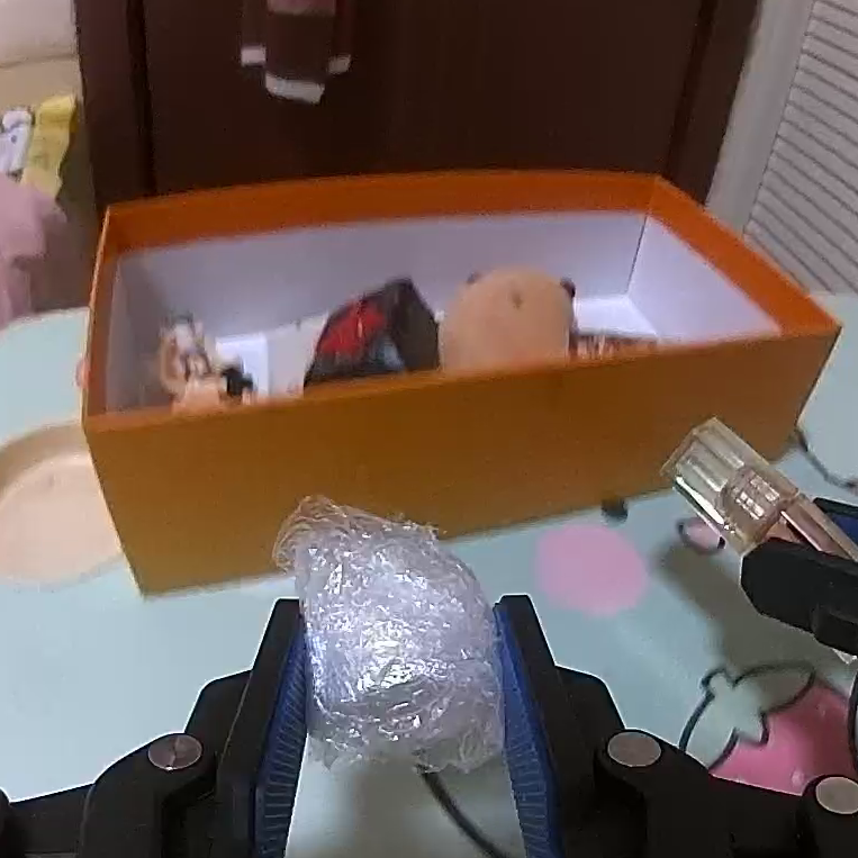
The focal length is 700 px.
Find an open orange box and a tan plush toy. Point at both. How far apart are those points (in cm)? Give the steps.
Open orange box: pixel (449, 464), depth ≈ 18.5 cm
Tan plush toy: pixel (511, 324), depth ≈ 24.3 cm
Difference in the image plane ≈ 5.5 cm
Depth difference = 24.3 - 18.5 = 5.8 cm
Total distance = sqrt(difference in the image plane^2 + depth difference^2) = sqrt(5.5^2 + 5.8^2) = 8.0 cm
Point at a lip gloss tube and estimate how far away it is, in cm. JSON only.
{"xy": [735, 498], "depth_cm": 15.1}
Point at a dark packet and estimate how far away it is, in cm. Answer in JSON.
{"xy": [376, 341], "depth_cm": 21.5}
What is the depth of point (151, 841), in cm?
6.0
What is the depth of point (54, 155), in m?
0.61
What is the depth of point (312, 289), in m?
0.27
